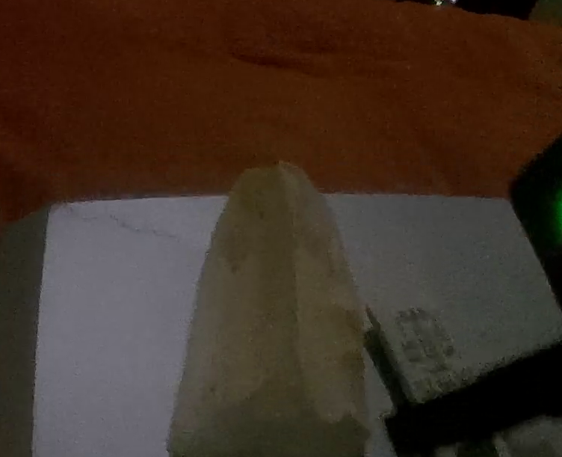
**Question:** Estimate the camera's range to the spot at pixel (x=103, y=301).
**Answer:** Approx. 291 millimetres.

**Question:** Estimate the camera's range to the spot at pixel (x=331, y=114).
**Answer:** Approx. 481 millimetres.

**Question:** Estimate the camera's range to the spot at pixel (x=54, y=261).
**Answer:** Approx. 304 millimetres.

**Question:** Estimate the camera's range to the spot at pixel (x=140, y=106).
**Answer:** Approx. 439 millimetres.

